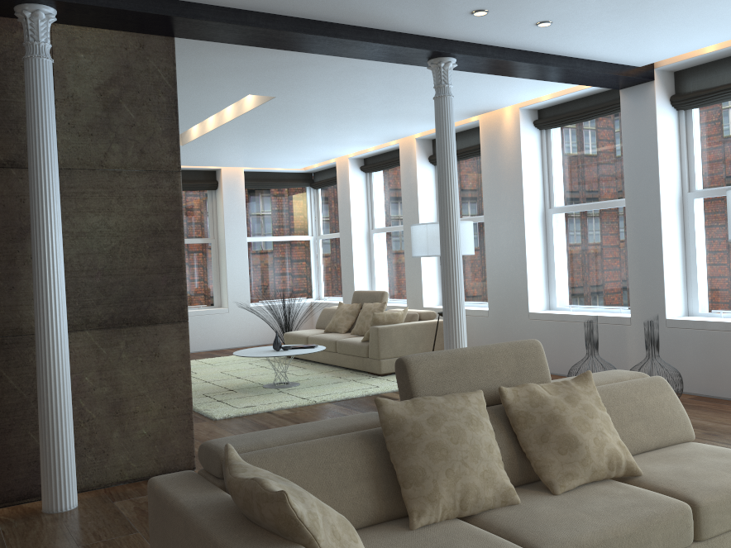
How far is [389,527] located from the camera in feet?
8.62

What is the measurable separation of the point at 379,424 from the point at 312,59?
3779 millimetres

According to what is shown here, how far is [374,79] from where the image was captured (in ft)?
21.9

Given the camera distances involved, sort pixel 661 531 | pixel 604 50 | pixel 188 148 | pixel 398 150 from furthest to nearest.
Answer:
pixel 398 150 > pixel 188 148 > pixel 604 50 > pixel 661 531

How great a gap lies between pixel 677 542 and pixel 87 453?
3423mm

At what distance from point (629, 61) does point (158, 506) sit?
564 centimetres

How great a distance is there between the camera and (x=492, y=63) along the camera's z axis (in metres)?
5.90

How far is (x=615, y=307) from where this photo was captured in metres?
7.66

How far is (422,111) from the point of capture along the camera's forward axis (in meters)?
8.24

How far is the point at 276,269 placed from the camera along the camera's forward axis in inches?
512

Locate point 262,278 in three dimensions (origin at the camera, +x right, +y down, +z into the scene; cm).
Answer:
(-181, 7, 1286)

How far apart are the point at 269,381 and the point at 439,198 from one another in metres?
3.64

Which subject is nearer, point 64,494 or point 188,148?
point 64,494

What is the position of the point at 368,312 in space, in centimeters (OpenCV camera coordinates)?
(4, 50, 942)

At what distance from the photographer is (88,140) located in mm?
4585

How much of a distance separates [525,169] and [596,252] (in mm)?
1248

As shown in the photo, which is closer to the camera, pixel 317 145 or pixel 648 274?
pixel 648 274

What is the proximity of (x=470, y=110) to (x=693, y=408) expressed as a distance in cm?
400

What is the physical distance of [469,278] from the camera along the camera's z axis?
975cm

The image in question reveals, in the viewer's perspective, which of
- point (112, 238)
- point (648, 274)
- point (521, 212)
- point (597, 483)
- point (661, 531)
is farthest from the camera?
point (521, 212)

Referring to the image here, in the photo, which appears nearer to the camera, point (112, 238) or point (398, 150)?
point (112, 238)

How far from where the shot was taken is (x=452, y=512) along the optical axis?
268 cm

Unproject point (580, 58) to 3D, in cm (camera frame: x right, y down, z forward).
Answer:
(184, -185, 627)
